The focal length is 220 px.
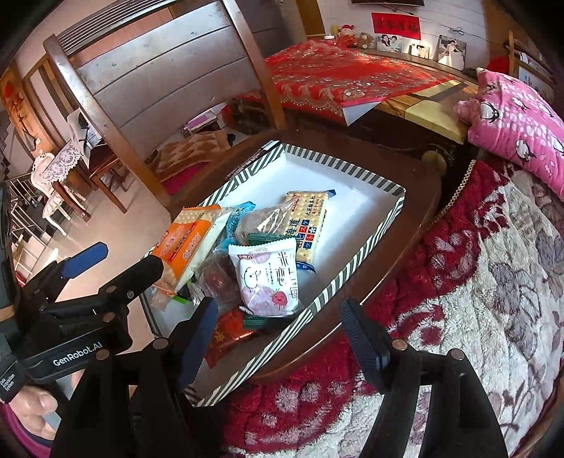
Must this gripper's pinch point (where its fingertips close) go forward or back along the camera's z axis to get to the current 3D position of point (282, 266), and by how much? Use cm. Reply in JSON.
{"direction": "forward", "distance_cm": 6.1}

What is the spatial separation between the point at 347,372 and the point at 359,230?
16.3 centimetres

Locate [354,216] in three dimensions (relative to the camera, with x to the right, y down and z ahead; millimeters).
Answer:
(96, -34, 263)

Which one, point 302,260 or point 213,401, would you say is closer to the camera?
point 213,401

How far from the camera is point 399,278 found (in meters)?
0.229

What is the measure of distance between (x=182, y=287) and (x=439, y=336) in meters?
0.283

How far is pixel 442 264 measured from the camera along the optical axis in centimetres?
20.6

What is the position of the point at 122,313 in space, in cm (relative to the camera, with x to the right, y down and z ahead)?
(-8.3, 3.8, 8.9)

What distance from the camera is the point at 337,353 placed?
0.658ft

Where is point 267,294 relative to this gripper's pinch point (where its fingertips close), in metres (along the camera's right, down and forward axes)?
(-0.011, 0.007, 0.052)

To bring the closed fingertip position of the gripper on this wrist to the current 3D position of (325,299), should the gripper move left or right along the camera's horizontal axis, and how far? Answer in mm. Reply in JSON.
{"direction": "right", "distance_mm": 43}

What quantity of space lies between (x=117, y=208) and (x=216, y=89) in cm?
163.6

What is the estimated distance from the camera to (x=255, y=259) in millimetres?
185

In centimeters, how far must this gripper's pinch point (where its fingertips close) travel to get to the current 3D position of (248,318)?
8.1

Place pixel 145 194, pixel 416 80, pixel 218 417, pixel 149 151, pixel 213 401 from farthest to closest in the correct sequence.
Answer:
1. pixel 145 194
2. pixel 416 80
3. pixel 149 151
4. pixel 218 417
5. pixel 213 401

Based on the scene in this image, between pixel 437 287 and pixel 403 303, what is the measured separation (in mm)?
48

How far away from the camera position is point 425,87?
0.464 m

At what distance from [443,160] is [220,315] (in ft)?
1.907

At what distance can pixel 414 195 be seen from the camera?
0.854 ft

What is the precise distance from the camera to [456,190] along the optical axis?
0.273 m

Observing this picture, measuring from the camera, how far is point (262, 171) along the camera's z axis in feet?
1.137

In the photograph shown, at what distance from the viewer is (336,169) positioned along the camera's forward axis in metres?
0.296

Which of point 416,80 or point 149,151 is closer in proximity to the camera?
point 149,151

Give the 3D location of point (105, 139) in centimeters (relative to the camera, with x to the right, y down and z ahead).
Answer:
(-30.3, -18.1, 25.5)

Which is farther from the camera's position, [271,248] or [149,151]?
[149,151]

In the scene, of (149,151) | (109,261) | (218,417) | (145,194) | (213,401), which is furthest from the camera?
(145,194)

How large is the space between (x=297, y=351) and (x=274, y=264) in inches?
3.57
